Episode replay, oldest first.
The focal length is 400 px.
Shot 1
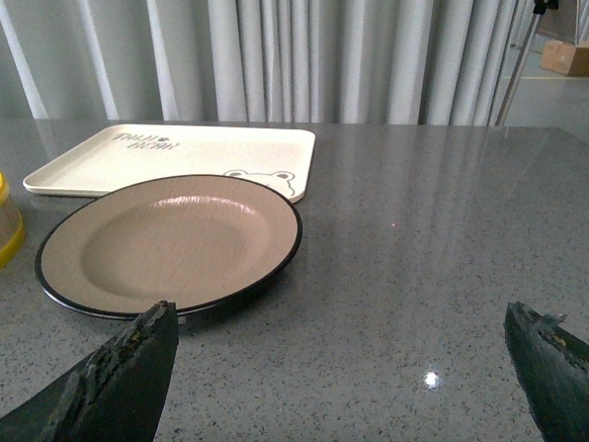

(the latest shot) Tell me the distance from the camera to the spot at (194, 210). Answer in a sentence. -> The camera is 427 mm from the spot at (194, 210).
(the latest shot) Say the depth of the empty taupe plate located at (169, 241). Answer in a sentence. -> Its depth is about 391 mm.
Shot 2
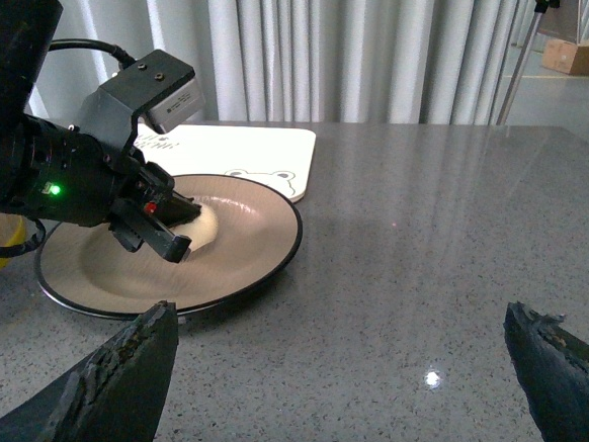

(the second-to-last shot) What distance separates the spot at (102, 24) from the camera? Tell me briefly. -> Approximately 717 mm.
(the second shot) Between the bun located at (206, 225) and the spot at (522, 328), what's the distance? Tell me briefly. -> Somewhere around 289 mm.
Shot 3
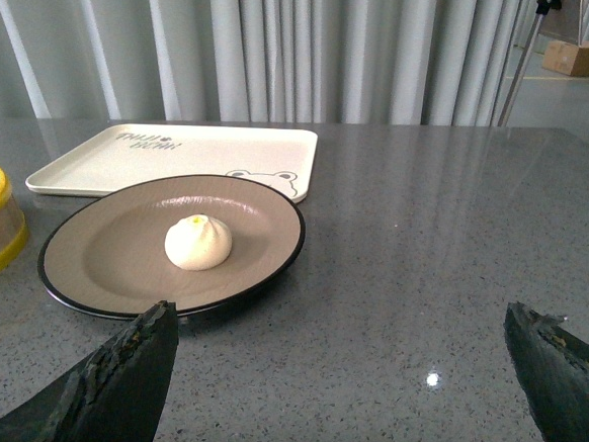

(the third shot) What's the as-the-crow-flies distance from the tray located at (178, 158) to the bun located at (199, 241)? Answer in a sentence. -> The distance is about 330 mm.
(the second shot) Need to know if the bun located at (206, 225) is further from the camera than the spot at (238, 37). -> No.
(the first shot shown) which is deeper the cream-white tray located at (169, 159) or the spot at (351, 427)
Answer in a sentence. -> The cream-white tray located at (169, 159) is more distant.
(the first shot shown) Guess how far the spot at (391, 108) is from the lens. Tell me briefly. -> Roughly 795 mm.
